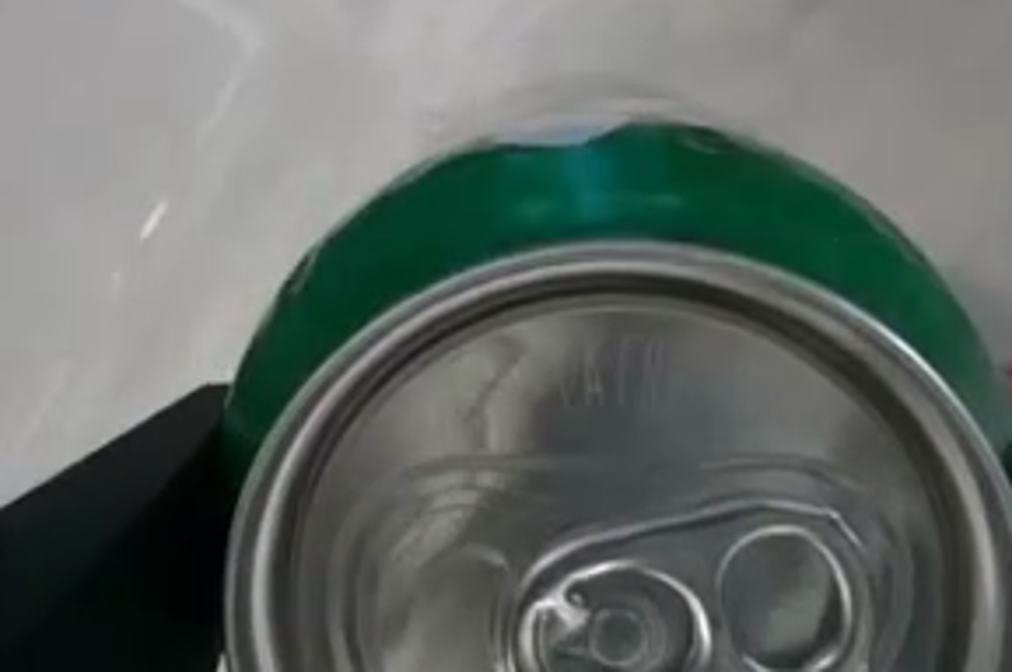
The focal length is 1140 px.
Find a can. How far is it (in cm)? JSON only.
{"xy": [632, 631], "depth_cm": 7.7}
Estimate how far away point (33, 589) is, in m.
0.068
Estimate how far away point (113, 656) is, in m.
0.076
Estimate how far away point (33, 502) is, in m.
0.081
